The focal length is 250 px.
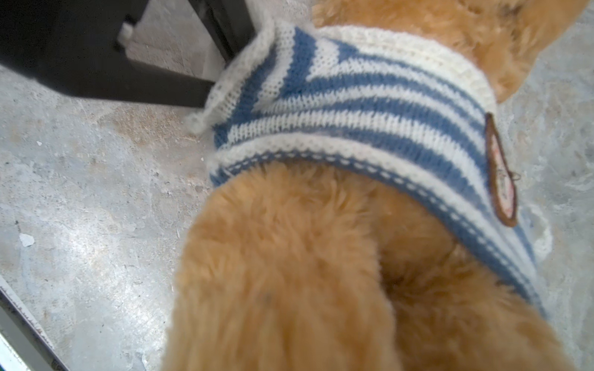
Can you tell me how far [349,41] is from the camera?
0.337ft

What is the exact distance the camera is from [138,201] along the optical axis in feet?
0.480

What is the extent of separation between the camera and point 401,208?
0.073 m

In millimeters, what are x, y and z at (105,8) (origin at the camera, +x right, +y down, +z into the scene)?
(-47, -41, 58)

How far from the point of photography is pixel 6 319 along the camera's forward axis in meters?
0.114

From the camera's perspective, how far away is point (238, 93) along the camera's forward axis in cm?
9.2

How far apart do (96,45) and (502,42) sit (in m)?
0.156

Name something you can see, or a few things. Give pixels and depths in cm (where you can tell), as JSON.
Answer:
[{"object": "small brown-edged badge", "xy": [501, 179], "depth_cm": 9.1}, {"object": "shirt sleeve", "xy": [238, 72]}]

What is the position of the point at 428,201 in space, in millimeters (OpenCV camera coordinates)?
(33, 4, 70)

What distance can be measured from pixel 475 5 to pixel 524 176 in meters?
0.172

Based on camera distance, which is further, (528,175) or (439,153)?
(528,175)

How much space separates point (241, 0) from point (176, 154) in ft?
0.336

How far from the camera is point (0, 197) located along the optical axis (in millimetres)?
125

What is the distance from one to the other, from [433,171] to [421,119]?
1.8 cm

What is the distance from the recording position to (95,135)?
146 millimetres

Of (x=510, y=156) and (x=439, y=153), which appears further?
(x=510, y=156)

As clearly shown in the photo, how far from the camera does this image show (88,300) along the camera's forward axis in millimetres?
128

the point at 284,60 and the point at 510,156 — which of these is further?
the point at 510,156
